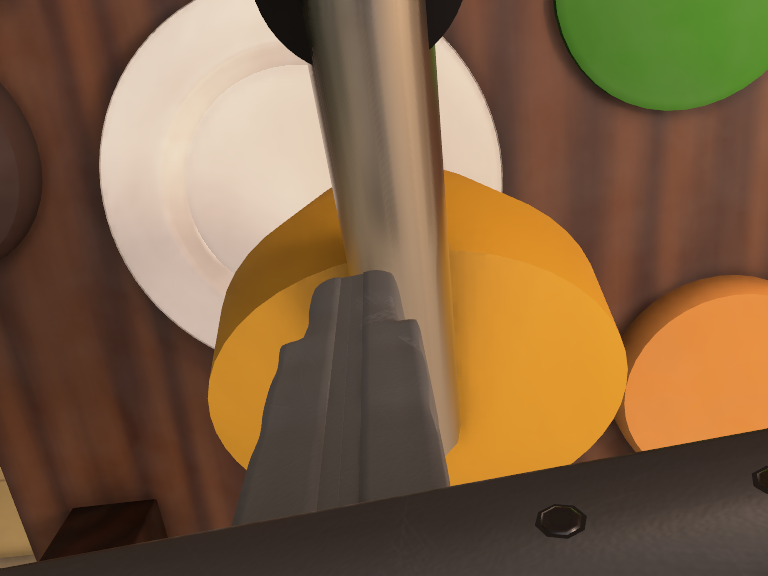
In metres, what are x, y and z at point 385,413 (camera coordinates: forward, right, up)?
(0.112, 0.000, -0.020)

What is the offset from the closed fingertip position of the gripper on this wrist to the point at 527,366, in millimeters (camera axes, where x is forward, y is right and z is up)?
(75, 60, -22)

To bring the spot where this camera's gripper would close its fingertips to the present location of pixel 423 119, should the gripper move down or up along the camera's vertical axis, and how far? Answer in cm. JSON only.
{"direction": "up", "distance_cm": 5.0}

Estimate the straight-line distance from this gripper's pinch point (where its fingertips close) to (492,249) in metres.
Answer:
0.067

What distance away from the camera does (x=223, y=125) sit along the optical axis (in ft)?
1.470

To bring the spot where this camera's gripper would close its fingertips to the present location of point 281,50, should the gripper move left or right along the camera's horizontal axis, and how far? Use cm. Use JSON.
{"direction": "left", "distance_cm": 5.7}

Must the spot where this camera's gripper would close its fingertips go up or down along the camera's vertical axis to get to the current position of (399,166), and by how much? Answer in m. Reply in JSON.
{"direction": "up", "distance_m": 0.038}

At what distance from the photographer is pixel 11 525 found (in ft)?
4.970

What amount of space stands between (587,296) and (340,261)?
0.089m

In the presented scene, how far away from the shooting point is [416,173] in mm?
180

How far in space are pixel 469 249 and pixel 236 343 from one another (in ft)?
0.300

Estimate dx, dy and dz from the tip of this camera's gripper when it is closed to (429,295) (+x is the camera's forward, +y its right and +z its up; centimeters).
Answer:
(2.5, 2.0, 0.5)

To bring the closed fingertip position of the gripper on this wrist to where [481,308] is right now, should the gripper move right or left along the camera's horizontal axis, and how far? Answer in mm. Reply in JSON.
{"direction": "right", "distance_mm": 40}

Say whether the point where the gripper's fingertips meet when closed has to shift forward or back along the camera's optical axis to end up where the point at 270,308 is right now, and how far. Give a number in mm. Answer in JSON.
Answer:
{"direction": "forward", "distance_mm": 57}

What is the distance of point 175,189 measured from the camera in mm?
458

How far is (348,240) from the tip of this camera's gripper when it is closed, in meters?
0.027

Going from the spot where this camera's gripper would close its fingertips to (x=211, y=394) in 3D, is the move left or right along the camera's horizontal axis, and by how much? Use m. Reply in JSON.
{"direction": "left", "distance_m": 0.062}

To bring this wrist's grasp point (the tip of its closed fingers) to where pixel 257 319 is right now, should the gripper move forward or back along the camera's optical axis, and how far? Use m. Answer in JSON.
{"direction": "forward", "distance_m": 0.060}

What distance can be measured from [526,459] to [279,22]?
0.217m

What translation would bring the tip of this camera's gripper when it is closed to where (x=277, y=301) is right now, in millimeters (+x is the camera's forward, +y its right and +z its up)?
(55, -31, 3)
